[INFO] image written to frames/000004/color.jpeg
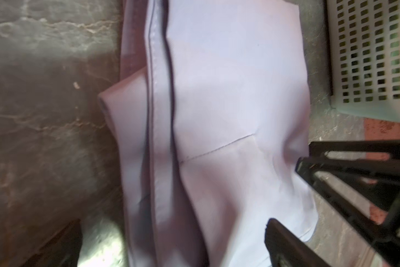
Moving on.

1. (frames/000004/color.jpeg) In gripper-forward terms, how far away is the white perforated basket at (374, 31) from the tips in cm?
21.7cm
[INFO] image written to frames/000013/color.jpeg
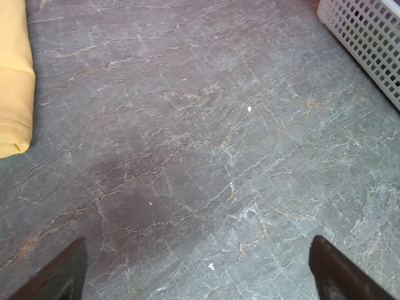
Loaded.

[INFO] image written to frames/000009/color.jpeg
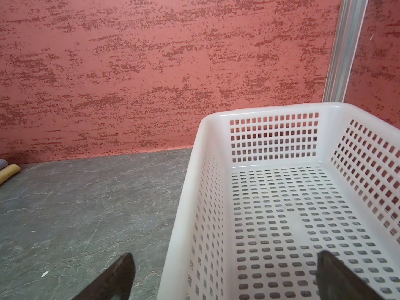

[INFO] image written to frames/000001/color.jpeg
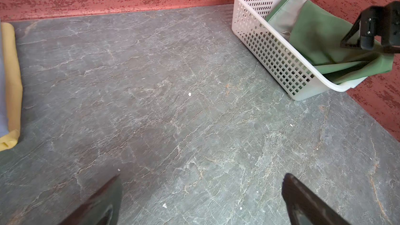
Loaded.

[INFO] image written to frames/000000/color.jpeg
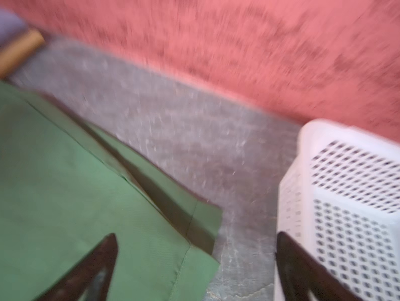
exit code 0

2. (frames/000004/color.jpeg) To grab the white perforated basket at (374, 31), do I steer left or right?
Right
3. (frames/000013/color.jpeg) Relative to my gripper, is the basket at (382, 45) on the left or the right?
Right
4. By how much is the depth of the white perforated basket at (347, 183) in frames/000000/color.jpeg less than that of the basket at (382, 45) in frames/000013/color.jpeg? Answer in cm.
8.0cm
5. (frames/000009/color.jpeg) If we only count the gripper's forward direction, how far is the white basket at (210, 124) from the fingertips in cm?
25.5cm
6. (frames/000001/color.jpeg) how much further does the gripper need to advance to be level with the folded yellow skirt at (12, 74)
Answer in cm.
17.5cm
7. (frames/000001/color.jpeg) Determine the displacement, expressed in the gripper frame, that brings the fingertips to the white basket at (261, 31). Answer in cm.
14.7cm right, 3.4cm up and 34.9cm forward
